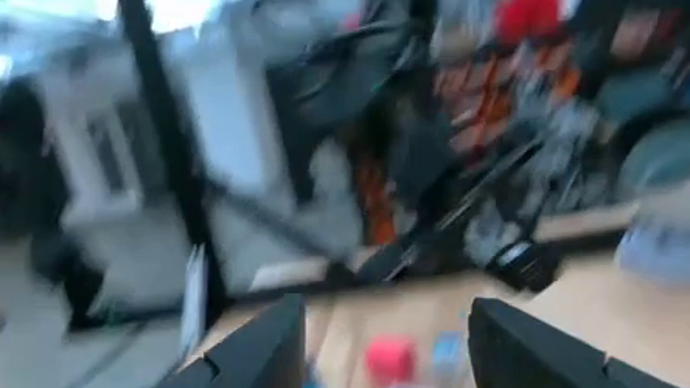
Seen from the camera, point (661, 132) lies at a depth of 57.2 centimeters.
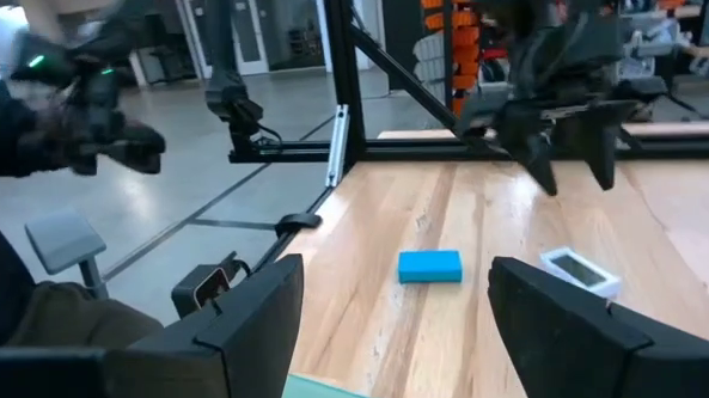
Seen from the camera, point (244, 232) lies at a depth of 226.3 centimeters.
